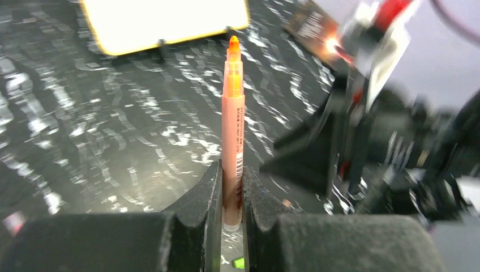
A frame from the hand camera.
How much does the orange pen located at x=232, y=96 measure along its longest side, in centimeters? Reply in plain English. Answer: The estimated length of the orange pen located at x=232, y=96 is 9.5 cm.
